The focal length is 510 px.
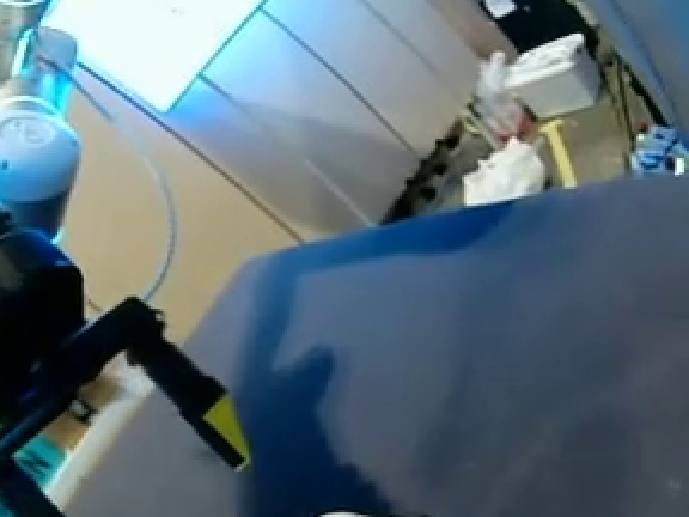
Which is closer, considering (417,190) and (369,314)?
(369,314)

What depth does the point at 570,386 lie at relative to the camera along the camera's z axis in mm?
276

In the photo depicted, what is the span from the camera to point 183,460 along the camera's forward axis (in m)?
0.575

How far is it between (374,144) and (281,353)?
207.2cm

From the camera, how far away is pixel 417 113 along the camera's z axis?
266.5 cm

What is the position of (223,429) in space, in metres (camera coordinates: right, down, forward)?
(-0.062, 0.089, 0.248)

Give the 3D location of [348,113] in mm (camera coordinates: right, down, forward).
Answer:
(48, -718, 2460)

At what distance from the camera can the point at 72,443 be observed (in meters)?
1.308

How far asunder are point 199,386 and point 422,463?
159 mm

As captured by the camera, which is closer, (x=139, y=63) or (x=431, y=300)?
(x=431, y=300)

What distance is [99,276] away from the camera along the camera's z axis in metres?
1.964

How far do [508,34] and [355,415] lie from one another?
2.449m

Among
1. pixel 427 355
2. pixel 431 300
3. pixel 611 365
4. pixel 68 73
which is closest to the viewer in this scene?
pixel 611 365

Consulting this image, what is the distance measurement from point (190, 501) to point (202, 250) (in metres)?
1.744

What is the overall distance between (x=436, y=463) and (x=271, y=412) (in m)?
0.252

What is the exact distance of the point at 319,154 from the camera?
2393mm

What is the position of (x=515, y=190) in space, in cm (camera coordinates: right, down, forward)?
(65.4, -27.7, 184.2)

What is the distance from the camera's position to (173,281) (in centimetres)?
209.0

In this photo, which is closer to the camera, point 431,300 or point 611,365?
point 611,365

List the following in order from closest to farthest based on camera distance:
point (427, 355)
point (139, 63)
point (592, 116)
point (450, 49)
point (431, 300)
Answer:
point (427, 355) → point (431, 300) → point (139, 63) → point (592, 116) → point (450, 49)

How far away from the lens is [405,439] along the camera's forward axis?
34.4 cm

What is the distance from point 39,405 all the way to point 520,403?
0.279 meters

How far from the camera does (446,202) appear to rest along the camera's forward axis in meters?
2.451
